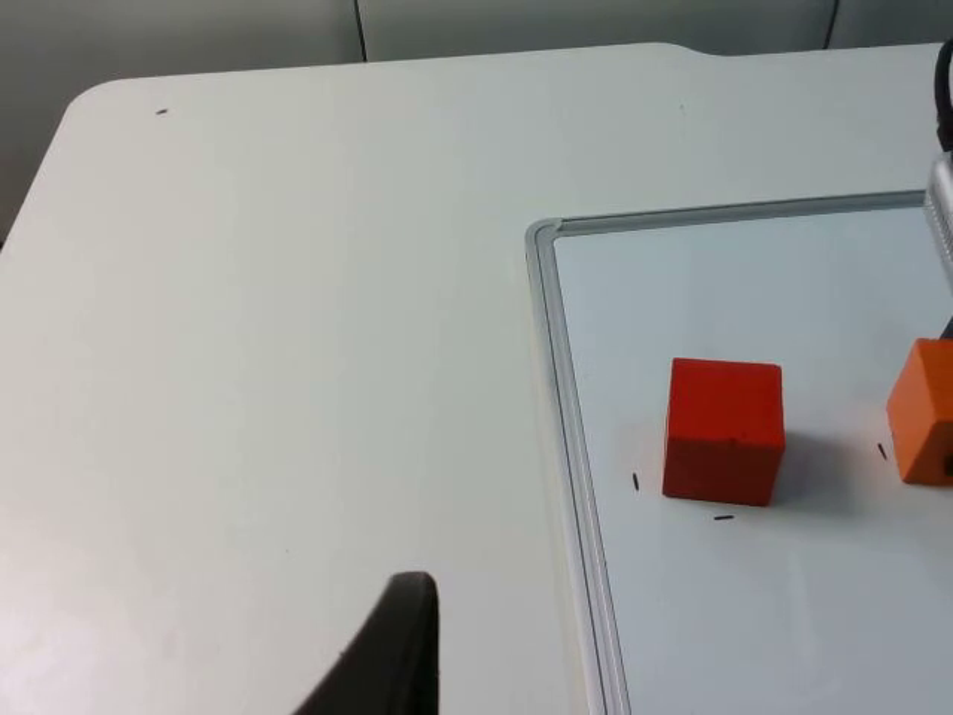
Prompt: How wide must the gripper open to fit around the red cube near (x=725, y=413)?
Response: Somewhere near 5.0 cm.

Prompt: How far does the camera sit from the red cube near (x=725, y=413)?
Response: Close to 41.6 cm.

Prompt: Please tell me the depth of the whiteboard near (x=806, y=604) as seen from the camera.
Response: Roughly 40.9 cm.

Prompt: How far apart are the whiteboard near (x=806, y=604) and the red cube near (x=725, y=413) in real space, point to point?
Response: Estimated: 9.1 cm.

